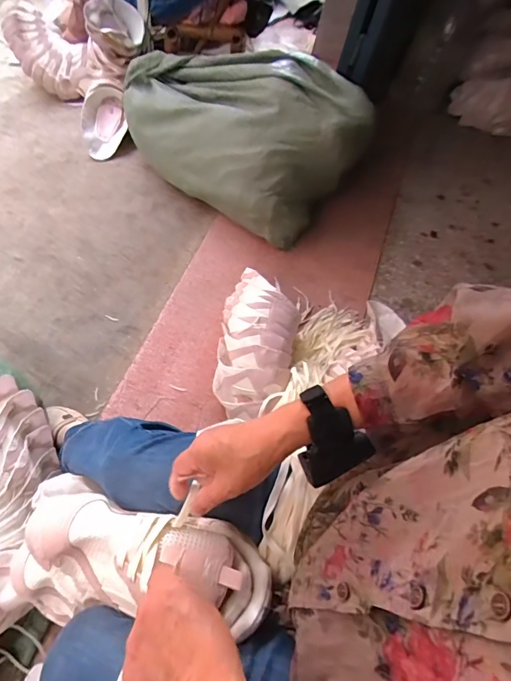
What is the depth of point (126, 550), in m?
0.377
